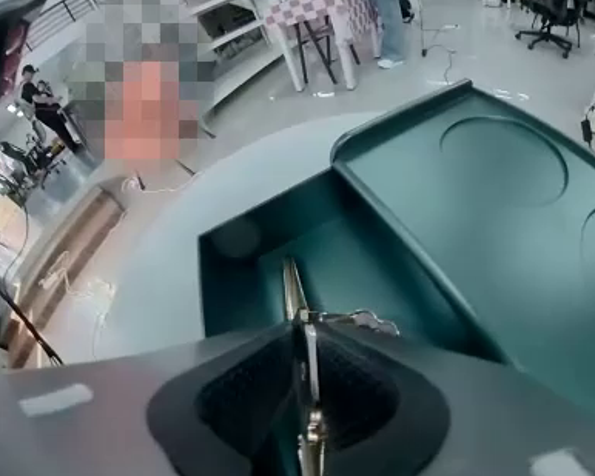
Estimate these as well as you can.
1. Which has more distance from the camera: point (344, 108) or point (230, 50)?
point (230, 50)
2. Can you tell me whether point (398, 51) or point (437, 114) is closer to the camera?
point (437, 114)
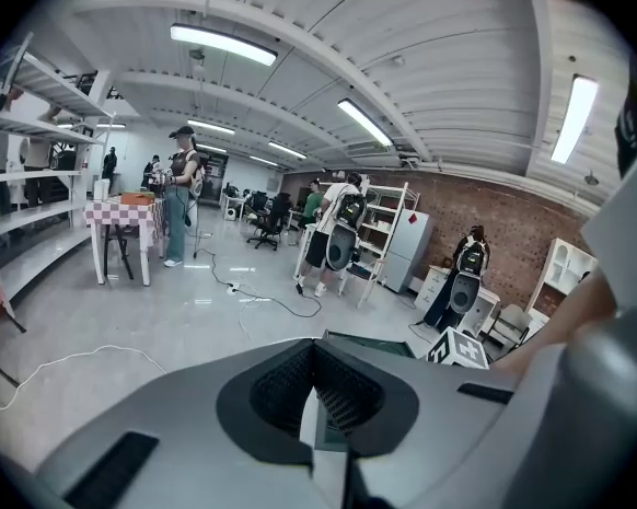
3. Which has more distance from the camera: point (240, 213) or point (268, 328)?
point (240, 213)
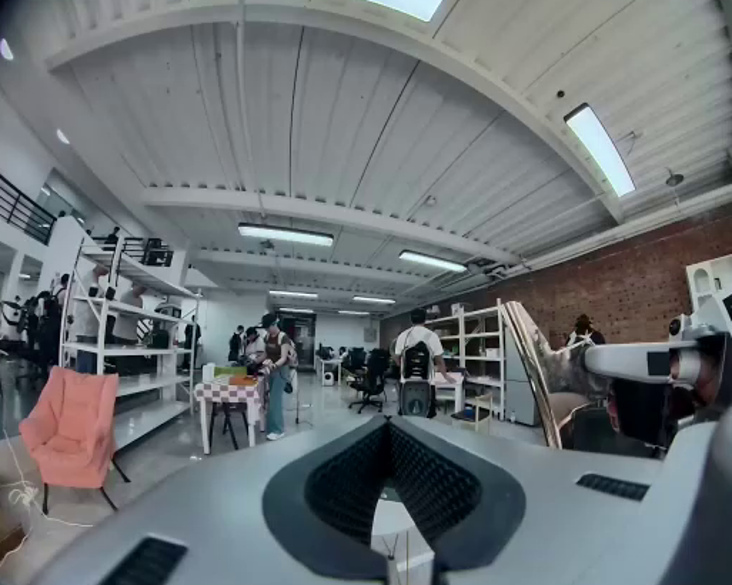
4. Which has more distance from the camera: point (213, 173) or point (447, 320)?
point (447, 320)
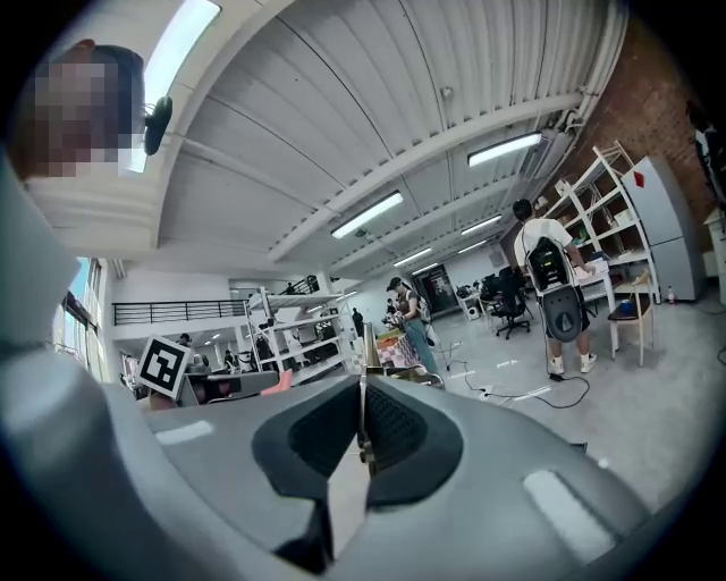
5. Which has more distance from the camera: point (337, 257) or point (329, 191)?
point (337, 257)
